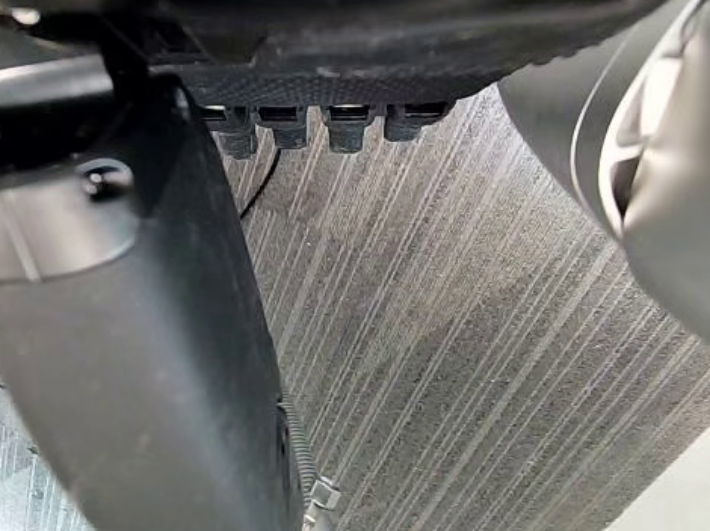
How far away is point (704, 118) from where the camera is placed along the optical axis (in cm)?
13.9

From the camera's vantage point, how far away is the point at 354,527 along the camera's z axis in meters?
0.92

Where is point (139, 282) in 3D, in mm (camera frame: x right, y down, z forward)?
(-22, 2, 45)

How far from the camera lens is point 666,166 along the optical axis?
0.15 m

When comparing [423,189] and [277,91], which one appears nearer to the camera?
[277,91]

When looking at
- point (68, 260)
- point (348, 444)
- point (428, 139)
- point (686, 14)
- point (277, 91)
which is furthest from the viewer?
point (348, 444)

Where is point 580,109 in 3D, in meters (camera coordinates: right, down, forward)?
(0.078, -0.055, 0.166)

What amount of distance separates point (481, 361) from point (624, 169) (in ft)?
2.05

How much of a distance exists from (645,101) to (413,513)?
2.913 feet

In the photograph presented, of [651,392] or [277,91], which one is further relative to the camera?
[651,392]

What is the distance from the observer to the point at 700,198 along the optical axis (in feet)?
0.45

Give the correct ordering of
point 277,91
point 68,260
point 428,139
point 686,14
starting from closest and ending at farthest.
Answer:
point 68,260
point 277,91
point 686,14
point 428,139

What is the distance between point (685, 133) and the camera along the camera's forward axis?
144 mm

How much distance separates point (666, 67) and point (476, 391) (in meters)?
0.68

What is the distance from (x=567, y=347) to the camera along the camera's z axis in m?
0.72

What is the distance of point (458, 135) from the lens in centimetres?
62.0

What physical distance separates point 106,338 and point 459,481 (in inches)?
35.41

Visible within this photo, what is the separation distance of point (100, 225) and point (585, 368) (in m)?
0.80

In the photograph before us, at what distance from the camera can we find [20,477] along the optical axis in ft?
3.21

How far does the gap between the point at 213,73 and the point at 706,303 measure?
5.87 inches

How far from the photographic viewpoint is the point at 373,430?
82.5 centimetres

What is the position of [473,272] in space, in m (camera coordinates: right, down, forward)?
(0.172, 0.009, 0.692)

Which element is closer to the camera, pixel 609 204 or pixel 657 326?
pixel 609 204
